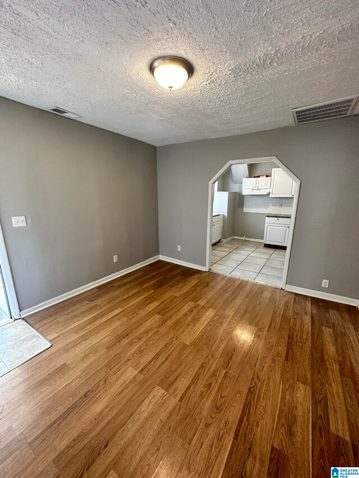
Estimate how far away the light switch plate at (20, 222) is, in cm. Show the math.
Edges: (12, 221), (26, 221)
Actual size ≈ 16.9 cm
Size in the image = 26 - 12 = 14 px
Focal length ≈ 190 px
Distance = focal length · actual size / size in the image = 190 · 16.9 / 14 = 229.4 cm
